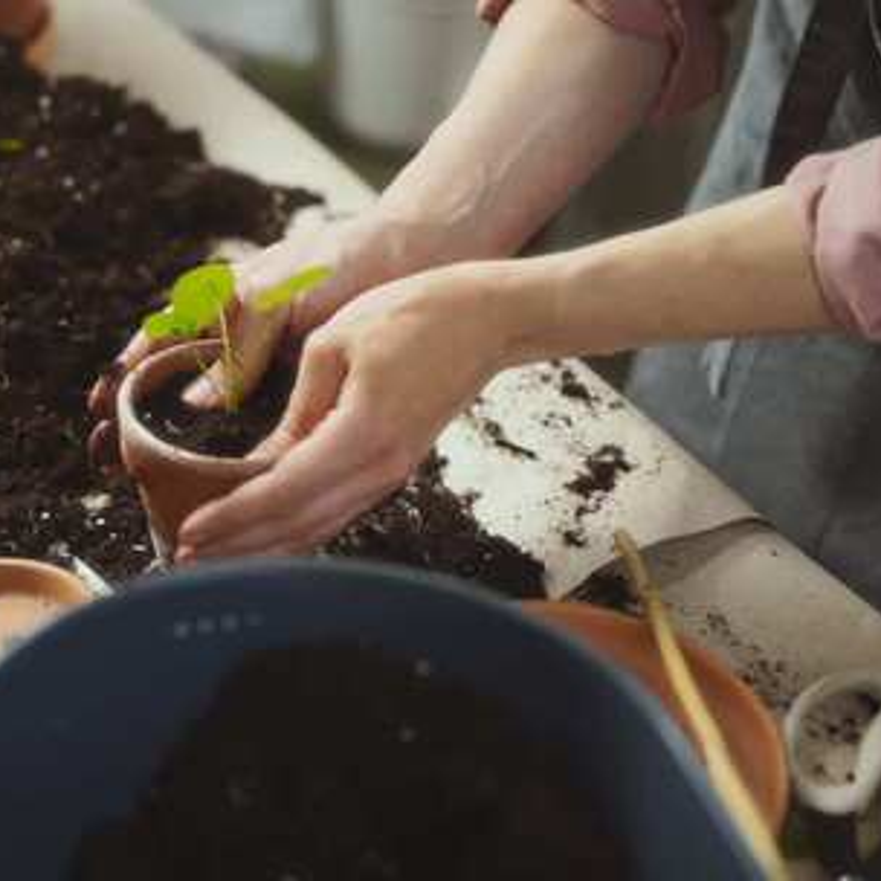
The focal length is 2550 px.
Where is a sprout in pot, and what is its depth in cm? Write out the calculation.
Location: (181, 430)
Opposite edges: (157, 554), (230, 268)
Size in the image = sqrt((230 - 157)**2 + (554 - 268)**2) = 295 px
Physical size ~ 13.0 cm
Distance = focal length * physical size / size in the image = 2550 * 13.0 / 295 = 112.4 cm
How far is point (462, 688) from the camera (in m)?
0.894
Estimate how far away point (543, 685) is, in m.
0.884
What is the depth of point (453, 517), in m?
1.202
